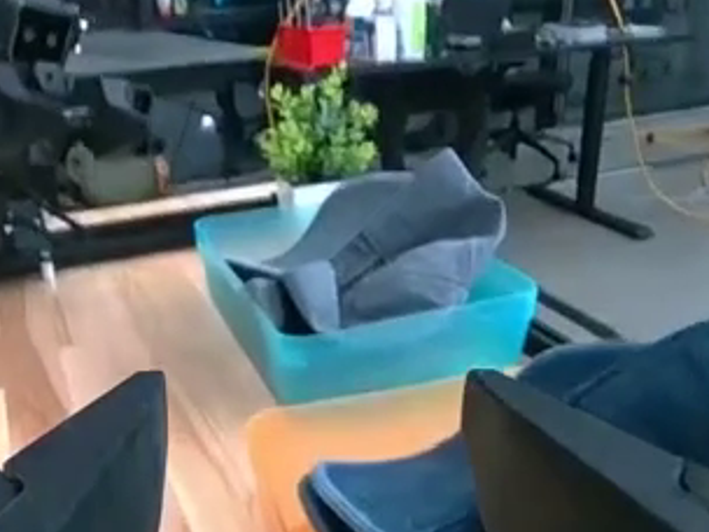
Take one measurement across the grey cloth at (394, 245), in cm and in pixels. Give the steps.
Actual size ≈ 19.4 cm
Edges: (251, 292), (502, 210)
Size in the image = √((502 − 251)² + (292 − 210)²) = 264 px
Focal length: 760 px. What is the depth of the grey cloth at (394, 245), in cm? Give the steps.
Depth = focal length × actual size ÷ size in the image = 760 × 19.4 ÷ 264 = 55.8 cm
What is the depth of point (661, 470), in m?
0.073
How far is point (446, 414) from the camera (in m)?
0.403
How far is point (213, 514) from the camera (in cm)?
41.4
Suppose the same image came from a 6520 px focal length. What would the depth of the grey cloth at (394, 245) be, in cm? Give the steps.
Depth = focal length × actual size ÷ size in the image = 6520 × 19.4 ÷ 264 = 479.1 cm
